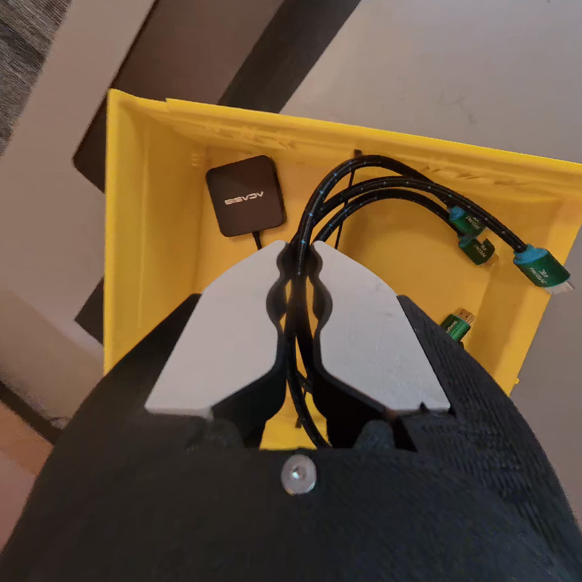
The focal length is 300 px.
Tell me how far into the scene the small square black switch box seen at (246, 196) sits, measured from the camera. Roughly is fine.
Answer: About 26 cm
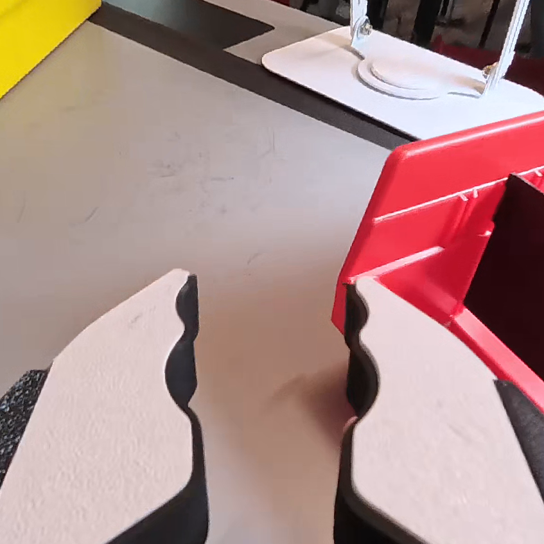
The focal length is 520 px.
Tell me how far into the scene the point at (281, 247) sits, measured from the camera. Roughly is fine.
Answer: About 30 cm
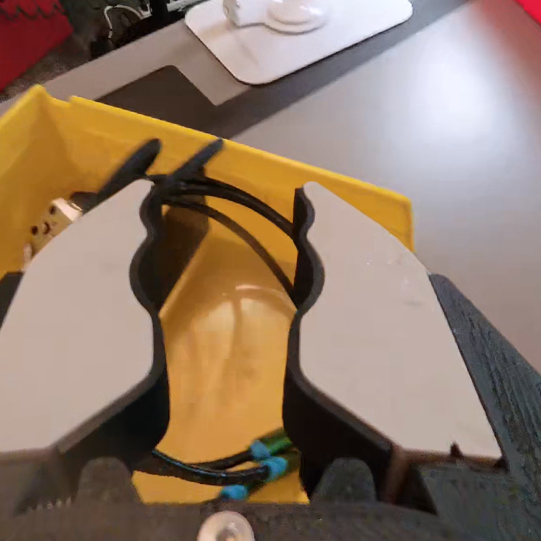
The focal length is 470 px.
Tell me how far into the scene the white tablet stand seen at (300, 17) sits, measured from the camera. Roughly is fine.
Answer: About 50 cm
